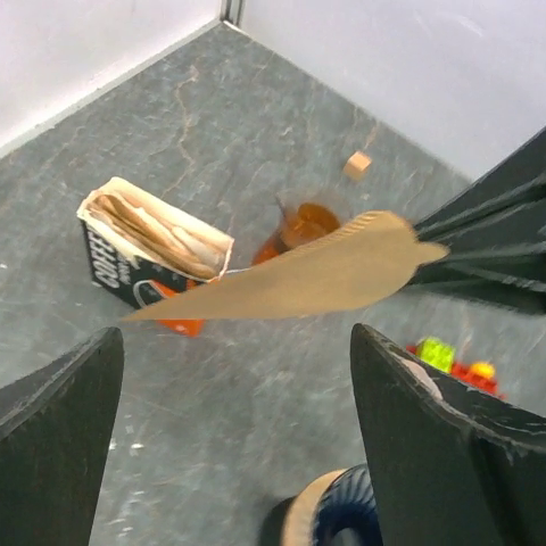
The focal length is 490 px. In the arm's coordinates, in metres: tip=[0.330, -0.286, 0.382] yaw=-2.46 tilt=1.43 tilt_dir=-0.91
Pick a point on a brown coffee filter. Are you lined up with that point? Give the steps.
Brown coffee filter: at (334, 275)
Spot straight below the gripper: (176, 497)
Error right in the picture ≈ 0.038 m
Error up in the picture ≈ 0.030 m
Picture right, in the arm's axes = (cos(yaw), sin(yaw)) = (cos(-2.46), sin(-2.46)) = (-0.777, -0.630)
Picture up, in the arm's axes = (-sin(yaw), cos(yaw)) = (0.630, -0.777)
Move = error right * picture right + error up * picture up = 0.038 * (-0.777, -0.630) + 0.030 * (0.630, -0.777) = (-0.011, -0.047) m
Target = tip + move = (0.330, -0.286) + (-0.011, -0.047) = (0.319, -0.333) m
Distance to move = sqrt((-0.011)^2 + (-0.047)^2) = 0.048 m
Lined up (within 0.02 m)? 0.048 >= 0.02, so no
